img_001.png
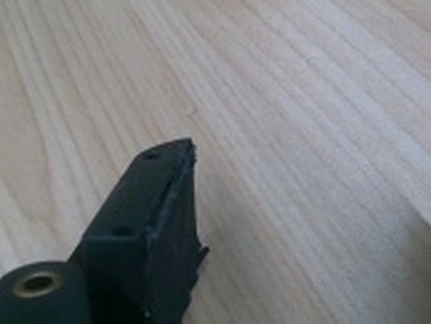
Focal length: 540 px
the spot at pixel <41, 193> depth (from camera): 11.9 cm
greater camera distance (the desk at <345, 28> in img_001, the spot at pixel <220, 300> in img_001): the desk at <345, 28> in img_001
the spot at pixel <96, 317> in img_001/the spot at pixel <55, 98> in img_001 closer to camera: the spot at pixel <96, 317> in img_001
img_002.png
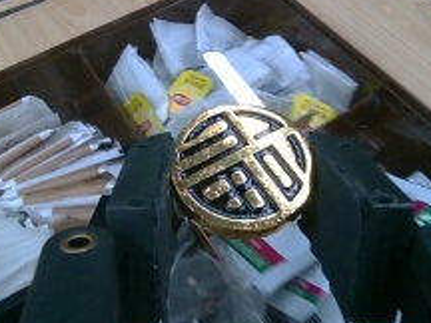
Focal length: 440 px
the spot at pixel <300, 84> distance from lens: 25.4 cm
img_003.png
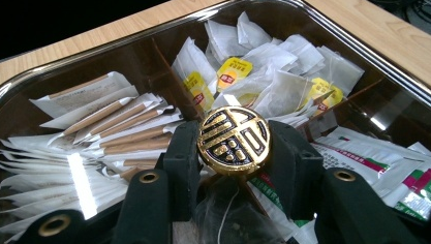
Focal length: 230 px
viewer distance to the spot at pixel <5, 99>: 14.9 cm
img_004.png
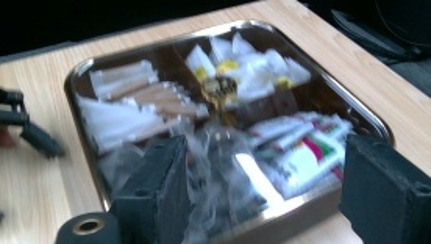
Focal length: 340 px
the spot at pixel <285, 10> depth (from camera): 58.6 cm
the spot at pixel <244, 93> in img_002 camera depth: 23.4 cm
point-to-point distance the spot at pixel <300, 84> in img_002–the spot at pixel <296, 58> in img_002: 1.5 cm
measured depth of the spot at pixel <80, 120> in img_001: 12.7 cm
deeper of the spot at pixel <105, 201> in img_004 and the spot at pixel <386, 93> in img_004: the spot at pixel <386, 93> in img_004
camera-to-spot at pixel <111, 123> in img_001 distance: 12.6 cm
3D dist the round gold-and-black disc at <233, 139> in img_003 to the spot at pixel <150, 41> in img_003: 13.2 cm
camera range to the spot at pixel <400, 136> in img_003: 15.8 cm
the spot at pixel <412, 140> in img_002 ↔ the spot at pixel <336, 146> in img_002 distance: 15.8 cm
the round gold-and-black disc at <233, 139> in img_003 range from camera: 9.2 cm
